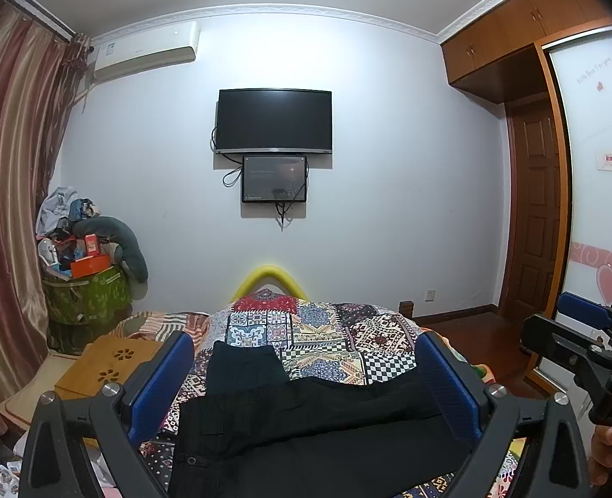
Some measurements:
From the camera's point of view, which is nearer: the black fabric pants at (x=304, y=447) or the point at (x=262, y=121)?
The black fabric pants at (x=304, y=447), by the look of it.

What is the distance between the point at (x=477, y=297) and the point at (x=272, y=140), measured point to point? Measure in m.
That's roughly 2.17 meters.

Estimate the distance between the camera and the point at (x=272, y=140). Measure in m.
The camera is 1.51 meters from the point at (x=272, y=140).

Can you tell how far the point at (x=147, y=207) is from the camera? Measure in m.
It's 1.51 meters away.

